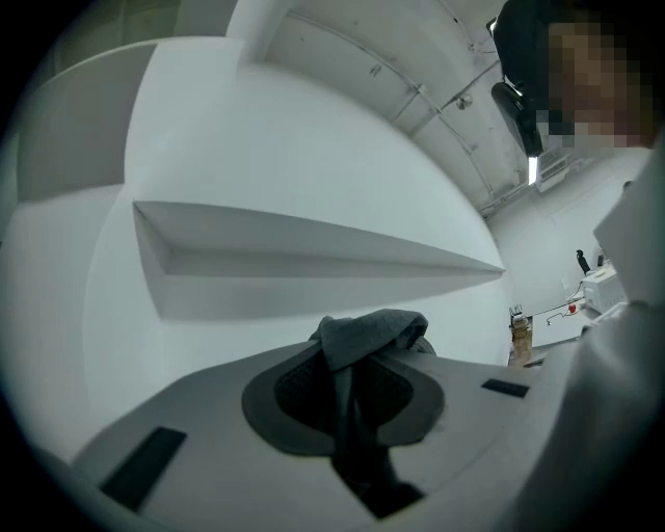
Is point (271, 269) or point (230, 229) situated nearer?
point (230, 229)

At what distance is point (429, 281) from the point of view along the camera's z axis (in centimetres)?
64.3

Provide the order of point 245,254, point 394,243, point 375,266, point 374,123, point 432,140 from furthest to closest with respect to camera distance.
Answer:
point 432,140 → point 374,123 → point 375,266 → point 394,243 → point 245,254

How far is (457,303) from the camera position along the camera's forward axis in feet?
2.425

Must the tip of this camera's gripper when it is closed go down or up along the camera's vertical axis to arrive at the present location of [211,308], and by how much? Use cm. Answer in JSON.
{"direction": "down", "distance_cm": 2.8}

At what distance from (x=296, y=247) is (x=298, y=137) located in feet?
0.871

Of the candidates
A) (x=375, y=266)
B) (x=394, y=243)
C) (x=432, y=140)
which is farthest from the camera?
(x=432, y=140)

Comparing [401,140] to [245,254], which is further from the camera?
[401,140]

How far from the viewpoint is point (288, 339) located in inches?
11.56

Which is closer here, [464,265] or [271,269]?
[271,269]

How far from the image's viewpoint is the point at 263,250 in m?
0.326

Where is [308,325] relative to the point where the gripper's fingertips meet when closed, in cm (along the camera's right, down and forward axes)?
(-6.5, 7.9, 21.4)

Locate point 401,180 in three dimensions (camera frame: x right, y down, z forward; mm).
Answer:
(248, -312, 513)

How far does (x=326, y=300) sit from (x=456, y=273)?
95.7cm

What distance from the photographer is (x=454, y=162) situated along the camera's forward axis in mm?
1714

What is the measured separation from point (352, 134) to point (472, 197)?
347.4cm

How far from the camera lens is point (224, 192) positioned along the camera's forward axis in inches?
6.79

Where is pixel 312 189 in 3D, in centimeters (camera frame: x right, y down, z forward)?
(-3.8, -12.9, 25.3)

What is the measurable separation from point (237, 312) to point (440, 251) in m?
0.627

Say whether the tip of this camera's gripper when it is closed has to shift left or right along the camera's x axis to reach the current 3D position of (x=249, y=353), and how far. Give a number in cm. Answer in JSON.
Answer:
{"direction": "left", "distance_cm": 16.5}

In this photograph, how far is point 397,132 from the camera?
3.631 feet

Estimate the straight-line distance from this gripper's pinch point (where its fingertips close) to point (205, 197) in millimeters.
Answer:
226

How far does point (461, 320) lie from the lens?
2.335 ft

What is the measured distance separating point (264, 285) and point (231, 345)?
0.134 meters

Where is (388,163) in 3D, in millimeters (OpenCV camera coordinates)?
(205, -387, 523)

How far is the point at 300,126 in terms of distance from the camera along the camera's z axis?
0.338 m

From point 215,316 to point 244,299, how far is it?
0.064 meters
